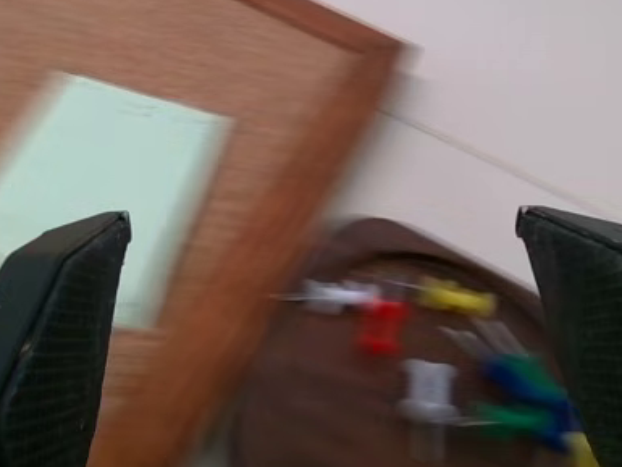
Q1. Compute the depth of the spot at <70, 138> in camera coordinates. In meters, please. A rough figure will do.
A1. 0.17 m.

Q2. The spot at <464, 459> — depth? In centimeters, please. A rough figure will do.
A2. 15 cm.

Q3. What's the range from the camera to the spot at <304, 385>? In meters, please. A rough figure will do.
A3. 0.15 m.

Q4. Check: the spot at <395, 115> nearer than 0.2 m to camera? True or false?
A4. False.

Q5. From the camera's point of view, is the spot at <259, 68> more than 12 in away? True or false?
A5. False.

